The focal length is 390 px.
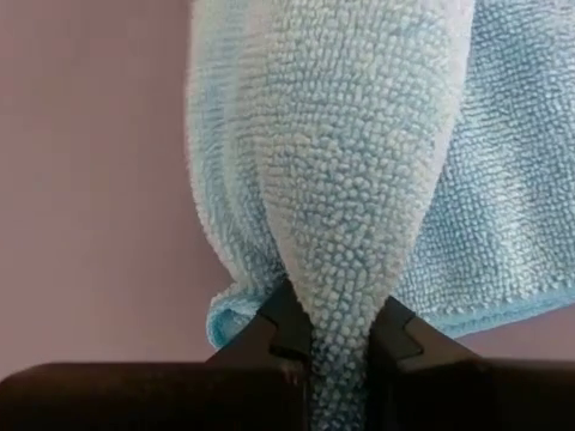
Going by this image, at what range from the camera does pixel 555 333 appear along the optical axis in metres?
0.116

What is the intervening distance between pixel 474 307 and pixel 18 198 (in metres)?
0.155

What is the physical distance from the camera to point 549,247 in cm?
11.4

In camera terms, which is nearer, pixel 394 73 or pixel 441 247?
pixel 394 73

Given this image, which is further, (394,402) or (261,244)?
(261,244)

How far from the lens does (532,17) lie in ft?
0.375

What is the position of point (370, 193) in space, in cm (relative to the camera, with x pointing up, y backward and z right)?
(0.5, -8.3, 1.8)

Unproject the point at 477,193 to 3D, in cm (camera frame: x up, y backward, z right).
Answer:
(0.7, -11.5, 5.6)

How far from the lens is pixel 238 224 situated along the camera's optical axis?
10.1 centimetres

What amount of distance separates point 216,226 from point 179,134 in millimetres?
43

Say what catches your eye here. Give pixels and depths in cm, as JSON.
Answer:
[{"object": "towel", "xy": [340, 259], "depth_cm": 8.2}]

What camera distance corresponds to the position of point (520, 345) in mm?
116

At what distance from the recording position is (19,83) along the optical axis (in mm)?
138

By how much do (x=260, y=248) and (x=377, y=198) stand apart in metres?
0.033

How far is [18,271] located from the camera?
0.132 m

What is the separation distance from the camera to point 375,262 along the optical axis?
3.27 inches

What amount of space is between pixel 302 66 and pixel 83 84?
0.299ft

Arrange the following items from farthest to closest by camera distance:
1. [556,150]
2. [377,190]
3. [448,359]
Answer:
[556,150] > [377,190] > [448,359]
